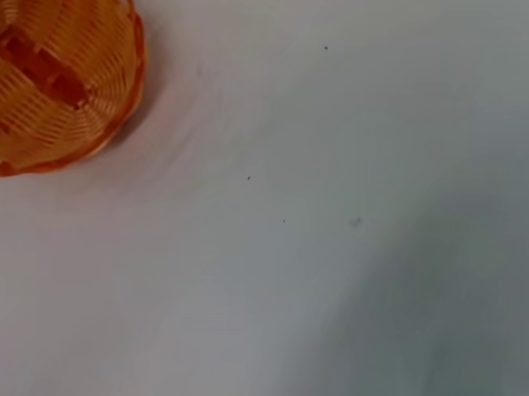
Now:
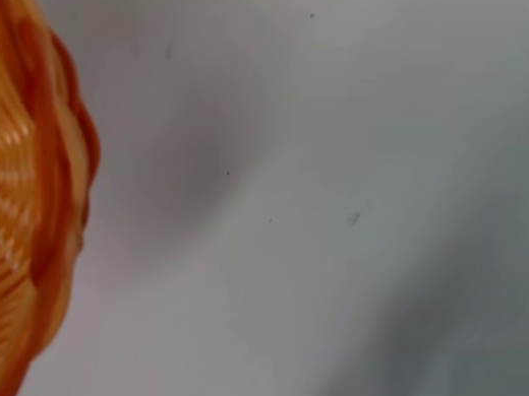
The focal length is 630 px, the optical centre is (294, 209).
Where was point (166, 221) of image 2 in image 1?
[194, 215]
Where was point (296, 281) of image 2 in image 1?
[303, 270]
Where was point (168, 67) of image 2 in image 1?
[201, 84]
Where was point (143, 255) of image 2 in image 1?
[174, 243]
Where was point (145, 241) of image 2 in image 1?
[176, 231]
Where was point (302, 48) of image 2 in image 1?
[317, 75]
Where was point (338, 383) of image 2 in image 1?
[335, 355]
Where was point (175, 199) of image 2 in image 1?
[203, 197]
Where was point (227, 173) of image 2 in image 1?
[248, 177]
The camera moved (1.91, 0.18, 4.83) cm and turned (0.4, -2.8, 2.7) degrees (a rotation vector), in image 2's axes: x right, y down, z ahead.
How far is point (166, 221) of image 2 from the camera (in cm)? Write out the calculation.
Match in image 1: (194, 215)
Lens distortion: small
With the camera's turn undone = (194, 215) rotated by (-0.4, 2.8, -2.7) degrees = (226, 223)
Parallax in x = 226 − 166 = 60 px
Pixels from centre = 226 − 294 = -68 px
Depth = (focal length × move right − pixels from centre × move ahead) / parallax = (630 × 1.91 − (-68) × 4.83) / 60 = (1203.3 − (-328.44)) / 60 = 1531.74 / 60 = 25.5 cm
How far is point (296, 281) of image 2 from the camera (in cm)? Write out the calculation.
Match in image 1: (303, 270)
Lens distortion: small
With the camera's turn undone = (303, 270) rotated by (-0.4, 2.8, -2.7) degrees = (337, 273)
Parallax in x = 337 − 296 = 41 px
Pixels from centre = 337 − 294 = 43 px
Depth = (focal length × move right − pixels from centre × move ahead) / parallax = (630 × 1.91 − 43 × 4.83) / 41 = (1203.3 − 207.69) / 41 = 995.61 / 41 = 24.3 cm
